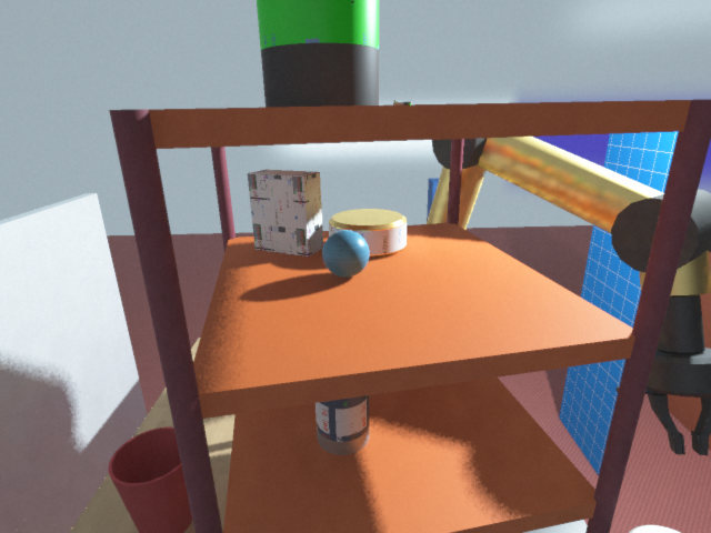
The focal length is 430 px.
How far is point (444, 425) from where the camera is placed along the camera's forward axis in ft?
1.359

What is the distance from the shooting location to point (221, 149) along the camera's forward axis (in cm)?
48.1

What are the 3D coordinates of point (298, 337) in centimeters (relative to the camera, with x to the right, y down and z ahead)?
(-3.9, 4.8, 28.9)

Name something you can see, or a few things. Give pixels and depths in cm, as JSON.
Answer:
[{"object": "ball", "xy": [346, 253], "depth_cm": 36.6}, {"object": "box", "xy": [287, 211], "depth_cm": 44.0}, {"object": "can", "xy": [373, 229], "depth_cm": 42.6}, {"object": "cup", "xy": [156, 496], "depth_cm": 44.4}]

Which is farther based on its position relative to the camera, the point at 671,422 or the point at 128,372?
the point at 128,372

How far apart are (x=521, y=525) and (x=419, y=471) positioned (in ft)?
0.278

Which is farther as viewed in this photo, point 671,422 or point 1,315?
point 1,315

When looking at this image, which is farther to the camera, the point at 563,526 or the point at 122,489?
the point at 563,526

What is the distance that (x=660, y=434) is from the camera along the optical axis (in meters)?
1.756

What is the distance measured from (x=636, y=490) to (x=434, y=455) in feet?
5.192

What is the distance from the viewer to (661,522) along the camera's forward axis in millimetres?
1388

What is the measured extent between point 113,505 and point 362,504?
37.6 cm

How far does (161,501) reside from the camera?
1.478ft

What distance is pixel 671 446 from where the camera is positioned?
46.9cm

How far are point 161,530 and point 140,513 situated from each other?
0.116 feet

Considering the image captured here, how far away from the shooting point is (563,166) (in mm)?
509

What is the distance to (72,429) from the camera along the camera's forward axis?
73.5 centimetres

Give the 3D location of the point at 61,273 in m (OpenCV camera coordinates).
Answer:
(-0.493, 0.012, 0.715)
